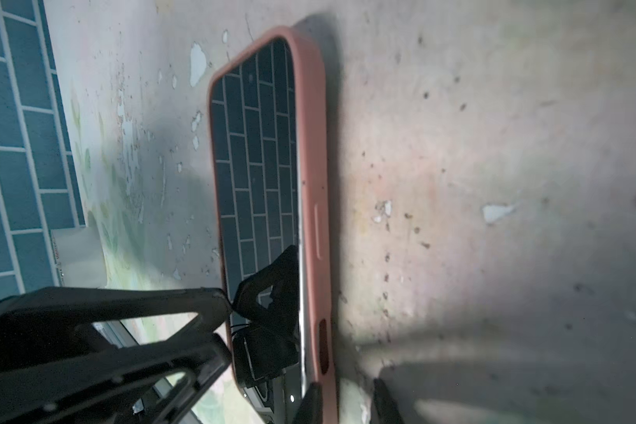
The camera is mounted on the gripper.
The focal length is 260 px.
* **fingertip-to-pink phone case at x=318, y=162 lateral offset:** Left by 0.007 m
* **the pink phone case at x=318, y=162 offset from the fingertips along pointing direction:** 0.026 m
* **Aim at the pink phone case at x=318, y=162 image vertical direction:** Up
